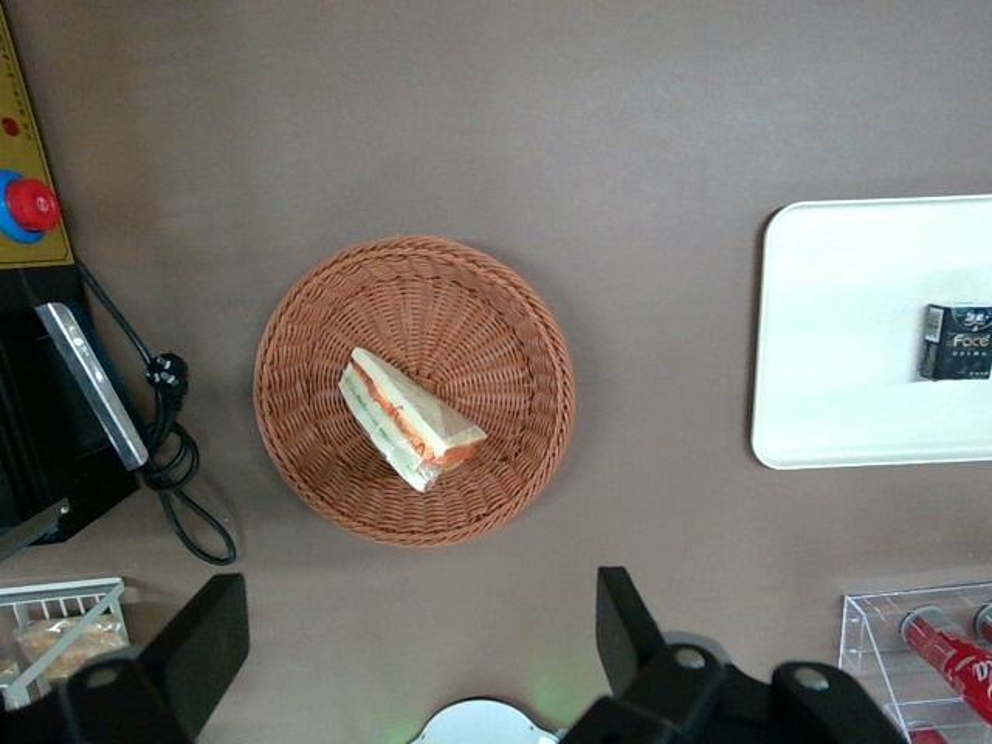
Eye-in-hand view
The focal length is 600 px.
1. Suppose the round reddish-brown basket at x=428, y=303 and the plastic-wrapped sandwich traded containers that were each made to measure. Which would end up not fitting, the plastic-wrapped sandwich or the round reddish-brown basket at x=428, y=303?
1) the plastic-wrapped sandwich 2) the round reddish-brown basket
2) the round reddish-brown basket
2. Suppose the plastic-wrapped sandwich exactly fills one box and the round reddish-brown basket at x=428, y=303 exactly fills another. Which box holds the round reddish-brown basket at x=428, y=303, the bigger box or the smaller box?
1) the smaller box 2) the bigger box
2) the bigger box
